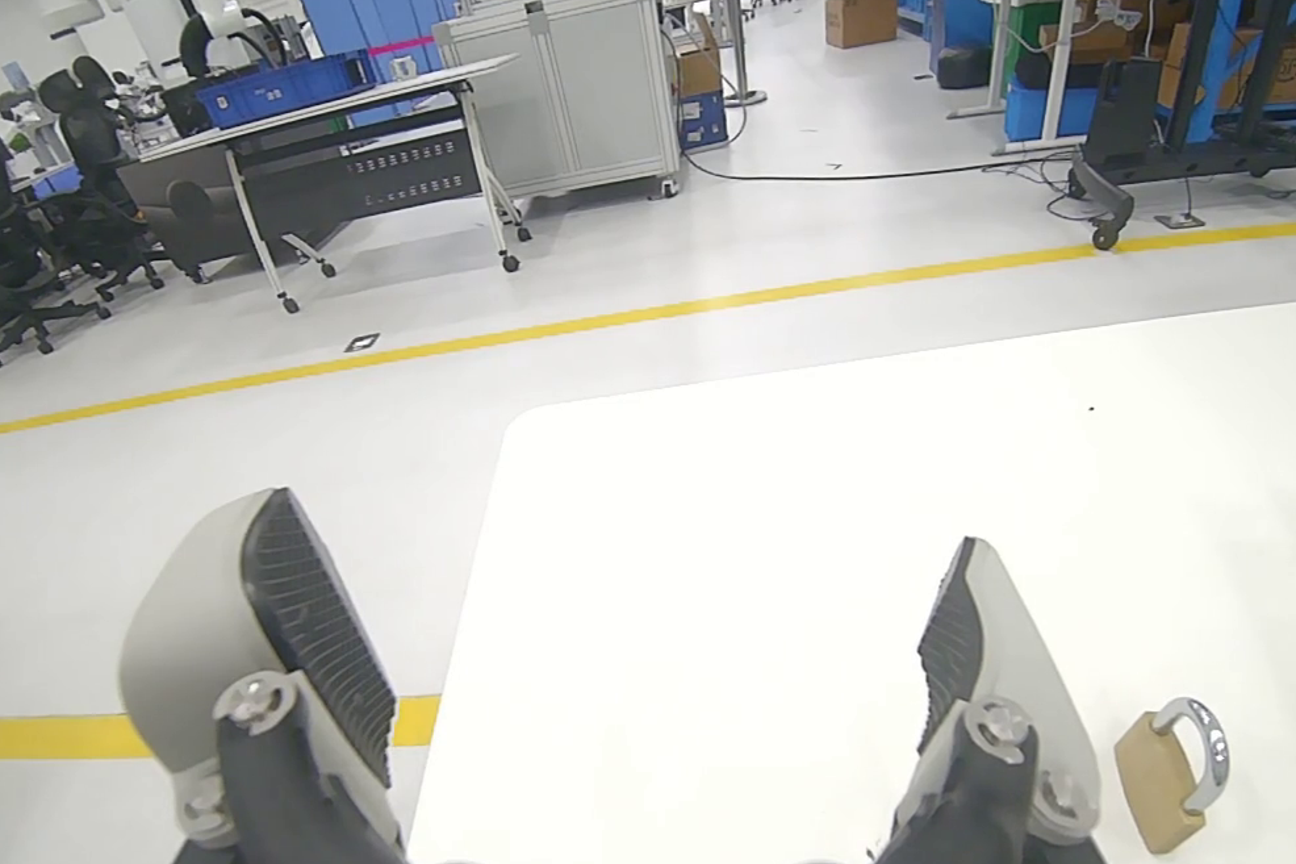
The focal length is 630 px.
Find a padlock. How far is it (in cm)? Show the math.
Position in the image: (1159, 791)
Edges: (1154, 715), (1201, 828)
Span in pixels = √((1201 - 1154)² + (828 - 715)²) = 122 px
True span ≈ 4.1 cm
Depth = focal length · true span / span in pixels = 630 · 4.1 / 122 = 21.2 cm
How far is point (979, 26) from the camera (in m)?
3.844
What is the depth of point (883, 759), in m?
0.279
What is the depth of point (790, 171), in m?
2.968
